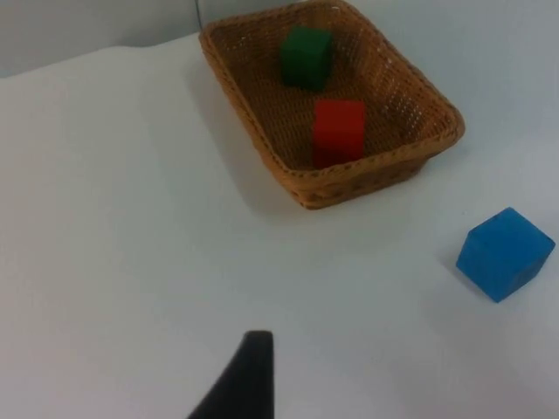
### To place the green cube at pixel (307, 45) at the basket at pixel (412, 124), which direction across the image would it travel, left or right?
Right.

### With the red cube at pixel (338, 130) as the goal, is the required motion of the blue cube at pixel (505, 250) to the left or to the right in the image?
Left.

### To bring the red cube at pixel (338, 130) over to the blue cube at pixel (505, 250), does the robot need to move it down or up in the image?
Down.

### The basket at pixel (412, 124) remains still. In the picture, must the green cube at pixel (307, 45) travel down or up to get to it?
Down.

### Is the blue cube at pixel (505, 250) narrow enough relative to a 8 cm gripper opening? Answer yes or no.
Yes.

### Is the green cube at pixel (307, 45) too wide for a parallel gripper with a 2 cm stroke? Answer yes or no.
Yes.

